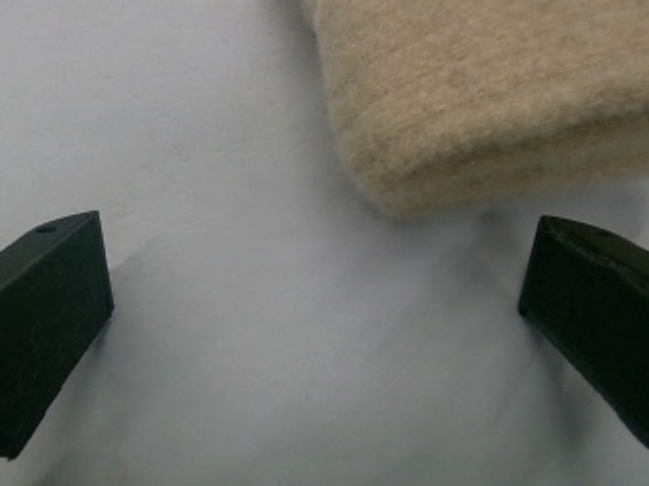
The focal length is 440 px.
Tell me the distance from the viewpoint to the surface at (13, 256). Report lengths in centimeters. A rough figure will do. roughly 6 cm
Need depth of the surface at (236, 71) from the camera. Report lengths in centimeters. A rough figure will do. roughly 13 cm
Please report the distance between the lens and the surface at (453, 217). Report lengths in centimeters. A rough figure will do. roughly 11 cm
